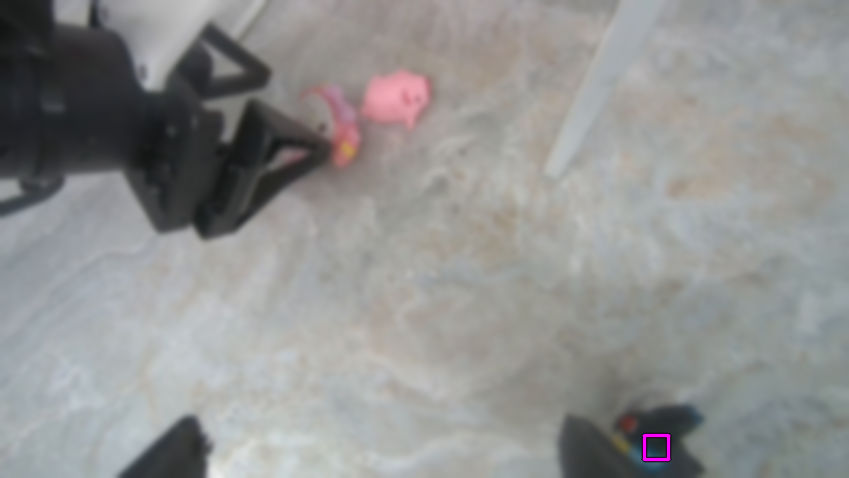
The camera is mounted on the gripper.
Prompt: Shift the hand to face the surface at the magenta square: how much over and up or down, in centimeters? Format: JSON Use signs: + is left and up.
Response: {"left_cm": -11.8, "up_cm": -7.7}

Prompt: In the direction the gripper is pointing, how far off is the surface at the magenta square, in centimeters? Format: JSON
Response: {"value_cm": 5.2}

